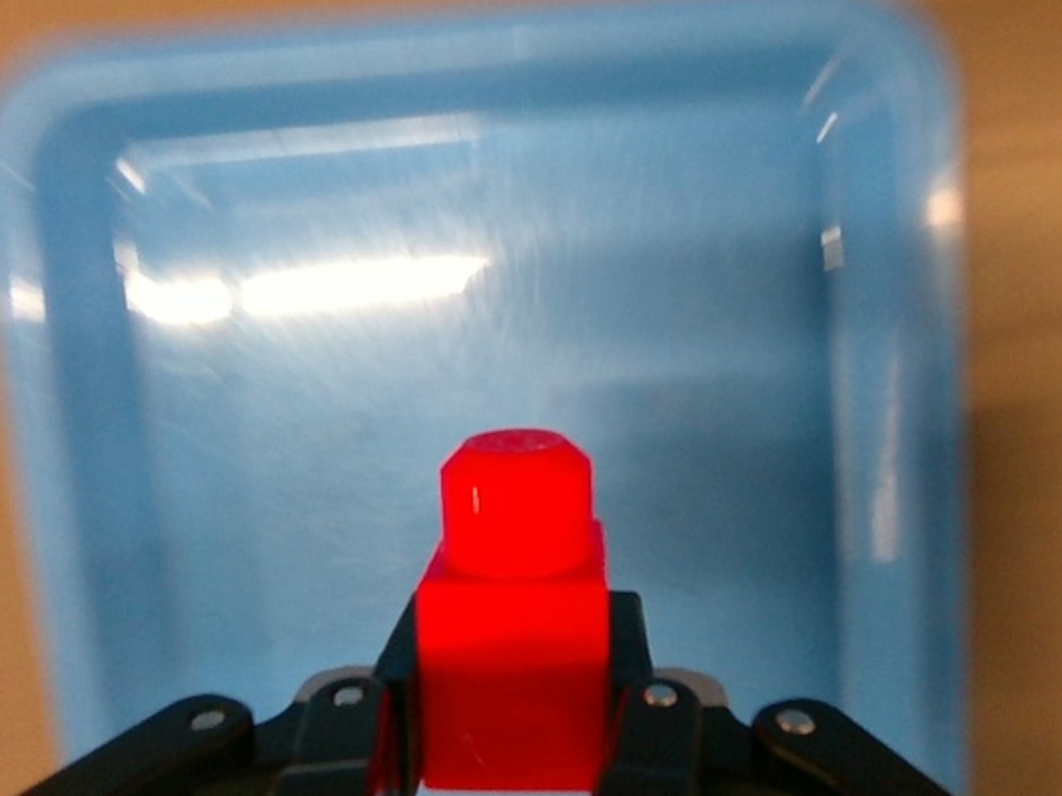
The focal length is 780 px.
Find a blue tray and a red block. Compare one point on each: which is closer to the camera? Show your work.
Blue tray: at (651, 226), depth ≈ 23.2 cm
Red block: at (514, 595), depth ≈ 11.8 cm
Compare the depths: 11.8 < 23.2
Closer to the camera: red block
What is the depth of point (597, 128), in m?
0.229
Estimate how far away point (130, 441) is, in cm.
23.7
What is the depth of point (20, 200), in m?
0.211
